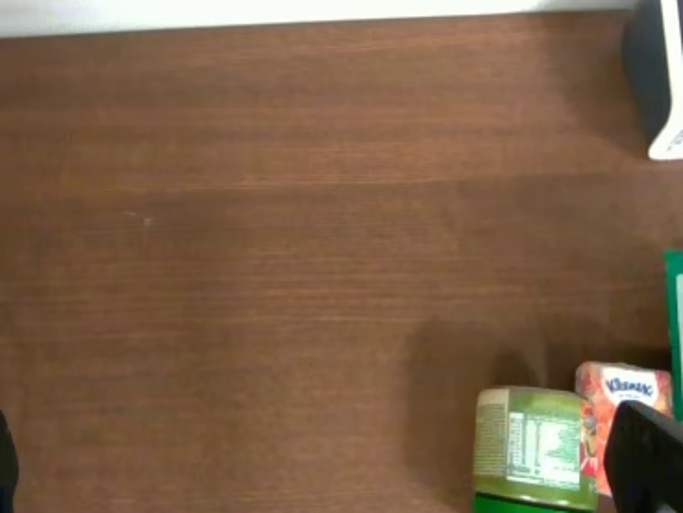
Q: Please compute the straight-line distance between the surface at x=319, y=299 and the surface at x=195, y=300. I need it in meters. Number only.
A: 0.086
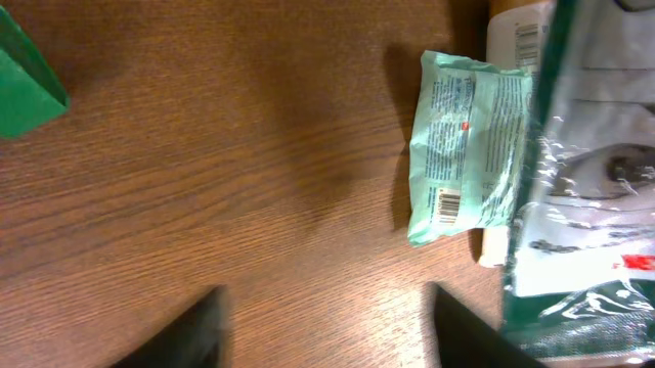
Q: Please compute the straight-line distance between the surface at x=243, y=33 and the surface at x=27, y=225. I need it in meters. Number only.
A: 0.139
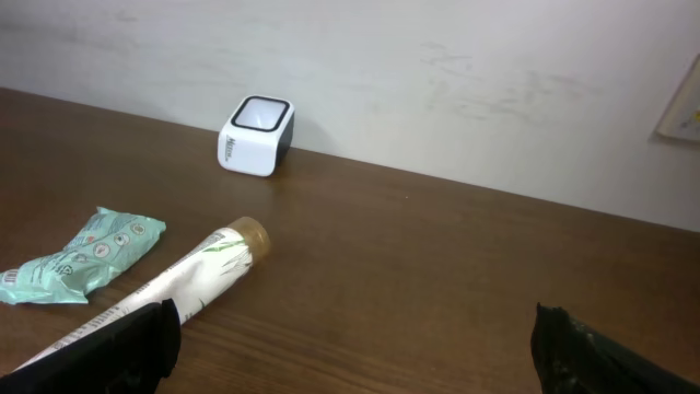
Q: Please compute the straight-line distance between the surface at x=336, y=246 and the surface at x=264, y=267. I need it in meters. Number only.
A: 0.088
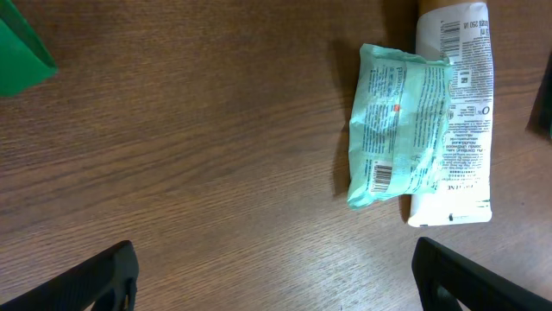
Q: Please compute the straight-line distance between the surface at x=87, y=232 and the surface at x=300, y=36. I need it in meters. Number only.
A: 0.191
